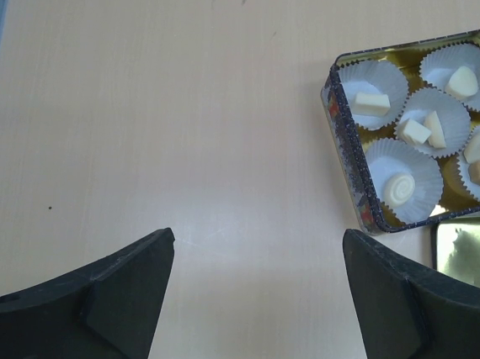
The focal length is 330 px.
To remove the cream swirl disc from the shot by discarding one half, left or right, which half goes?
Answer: Right
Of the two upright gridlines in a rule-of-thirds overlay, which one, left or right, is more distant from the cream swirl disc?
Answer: Left
